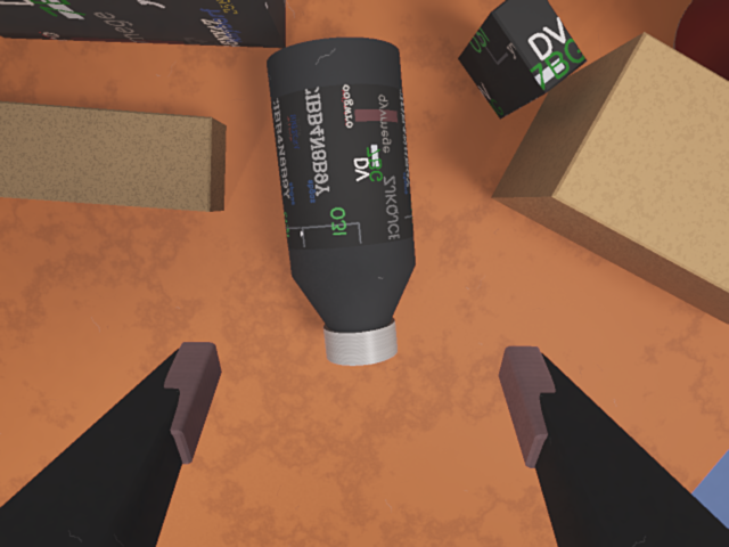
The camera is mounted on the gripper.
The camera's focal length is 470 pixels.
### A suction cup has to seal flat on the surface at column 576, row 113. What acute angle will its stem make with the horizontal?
0 deg.

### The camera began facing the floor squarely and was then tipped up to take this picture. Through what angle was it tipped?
9 deg.

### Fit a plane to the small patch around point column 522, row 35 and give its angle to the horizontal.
0 deg.

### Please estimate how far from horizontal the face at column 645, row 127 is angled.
0 deg.

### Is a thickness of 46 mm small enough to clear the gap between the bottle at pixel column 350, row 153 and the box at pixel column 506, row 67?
No.

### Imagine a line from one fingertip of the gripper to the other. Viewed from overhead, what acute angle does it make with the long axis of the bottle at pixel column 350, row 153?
84 deg.

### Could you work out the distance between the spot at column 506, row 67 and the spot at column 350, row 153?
66 mm.

